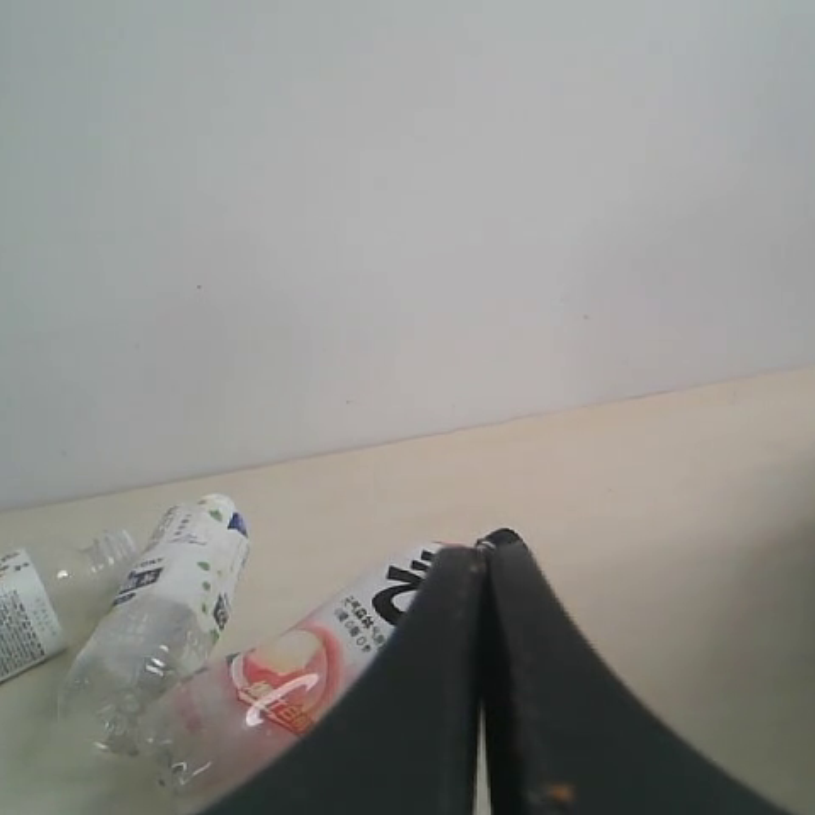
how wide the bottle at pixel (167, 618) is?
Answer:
5.8 centimetres.
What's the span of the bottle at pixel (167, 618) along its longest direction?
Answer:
15.4 centimetres.
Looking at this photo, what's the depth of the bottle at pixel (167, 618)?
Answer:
41.9 centimetres.
